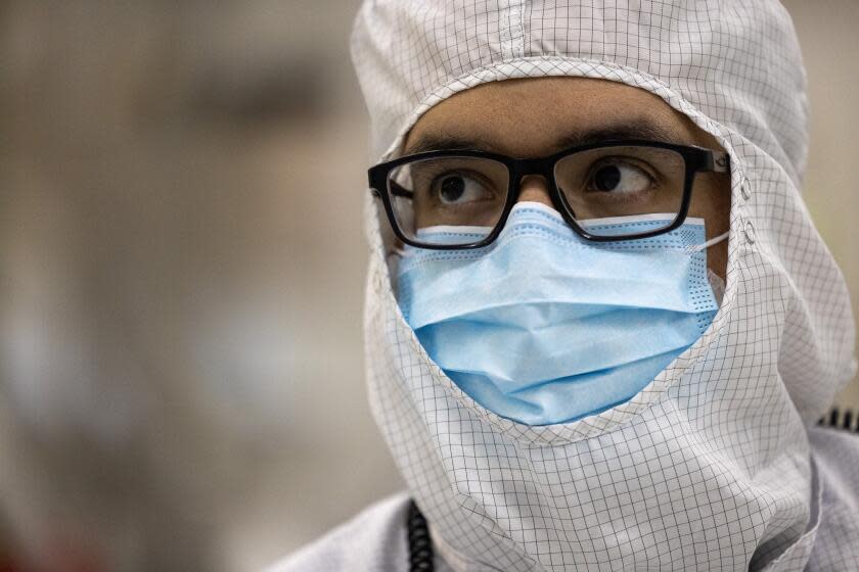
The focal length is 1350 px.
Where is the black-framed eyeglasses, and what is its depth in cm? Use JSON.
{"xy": [570, 177], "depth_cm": 55.8}
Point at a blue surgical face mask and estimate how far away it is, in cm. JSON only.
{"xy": [557, 313], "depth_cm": 53.0}
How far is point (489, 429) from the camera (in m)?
0.54
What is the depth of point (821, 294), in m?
0.58
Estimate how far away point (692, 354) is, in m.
0.52
